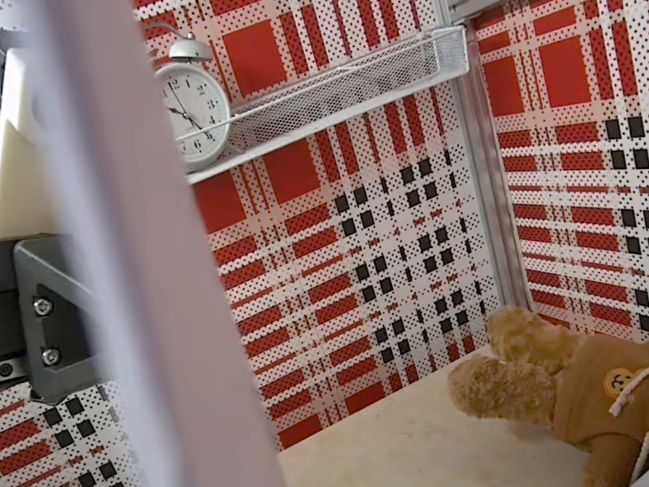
[INFO] straight-line distance the surface at (231, 24) to the surface at (253, 296) (m): 0.34
[INFO] 3D distance between the surface at (348, 249) and the surface at (577, 118) (m): 0.34
[INFO] the surface at (77, 378) vs the surface at (348, 249) farther: surface at (348, 249)
[INFO] range to the surface at (231, 24) (m): 0.75
[INFO] the surface at (470, 251) z distance from camera (m): 0.91
[INFO] distance between the surface at (501, 373) and the surface at (470, 251) (m): 0.34
